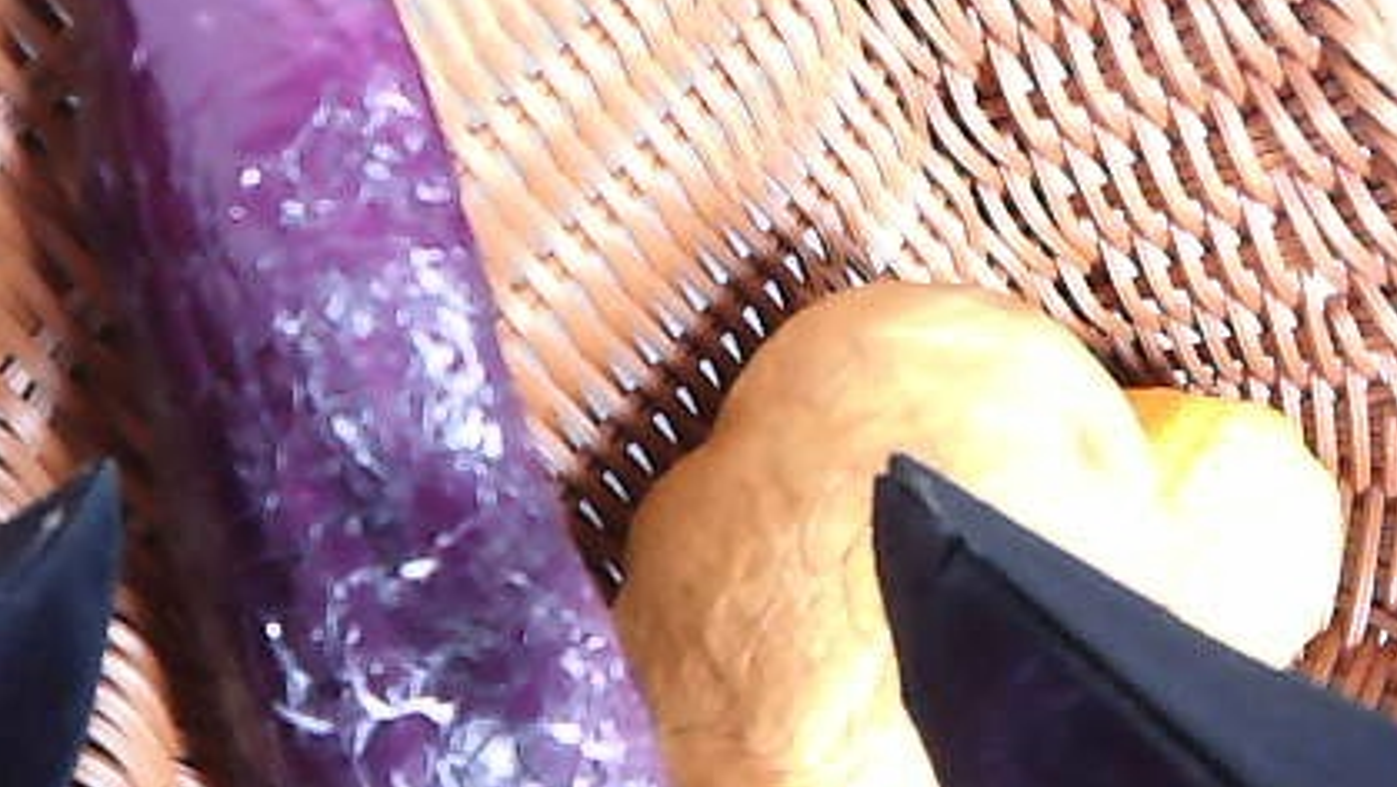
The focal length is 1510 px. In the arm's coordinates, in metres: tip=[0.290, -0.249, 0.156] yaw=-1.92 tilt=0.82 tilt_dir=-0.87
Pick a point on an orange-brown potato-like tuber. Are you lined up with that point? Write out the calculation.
Orange-brown potato-like tuber: pixel (775, 565)
Where the gripper would land if it went straight down: (498, 511)
Gap right in the picture ≈ 0.031 m
Gap up in the picture ≈ -0.004 m
Picture right, in the arm's axes = (cos(yaw), sin(yaw)) = (cos(-1.92), sin(-1.92)) = (-0.342, -0.940)
Picture up, in the arm's axes = (-sin(yaw), cos(yaw)) = (0.940, -0.342)
Move = gap right × picture right + gap up × picture up = 0.031 × (-0.342, -0.940) + (-0.004) × (0.940, -0.342) = (-0.014, -0.028) m
Goal = tip + move = (0.290, -0.249) + (-0.014, -0.028) = (0.276, -0.277) m
Distance to move = √((-0.014)² + (-0.028)²) = 0.031 m
Lined up (within 0.02 m)? 0.031 ≥ 0.02, so no
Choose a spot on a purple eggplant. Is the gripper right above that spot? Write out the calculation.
Purple eggplant: pixel (308, 371)
Where the gripper would land if it went straight down: (498, 511)
Gap right in the picture ≈ -0.023 m
Gap up in the picture ≈ 0.008 m
Picture right, in the arm's axes = (cos(yaw), sin(yaw)) = (cos(-1.92), sin(-1.92)) = (-0.342, -0.940)
Picture up, in the arm's axes = (-sin(yaw), cos(yaw)) = (0.940, -0.342)
Move = gap right × picture right + gap up × picture up = -0.023 × (-0.342, -0.940) + 0.008 × (0.940, -0.342) = (0.015, 0.019) m
Goal = tip + move = (0.290, -0.249) + (0.015, 0.019) = (0.305, -0.230) m
Distance to move = √(0.015² + 0.019²) = 0.024 m
Lined up (within 0.02 m)? 0.024 ≥ 0.02, so no
